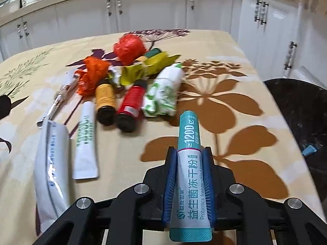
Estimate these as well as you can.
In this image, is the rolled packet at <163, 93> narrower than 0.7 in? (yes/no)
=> No.
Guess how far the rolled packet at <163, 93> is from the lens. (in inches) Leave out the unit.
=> 7.7
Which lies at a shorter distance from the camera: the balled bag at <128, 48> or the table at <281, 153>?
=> table
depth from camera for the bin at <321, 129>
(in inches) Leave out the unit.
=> 15.9
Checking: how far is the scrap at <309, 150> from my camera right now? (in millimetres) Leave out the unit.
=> 376
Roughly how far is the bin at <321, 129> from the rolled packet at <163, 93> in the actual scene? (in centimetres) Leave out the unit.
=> 43.0
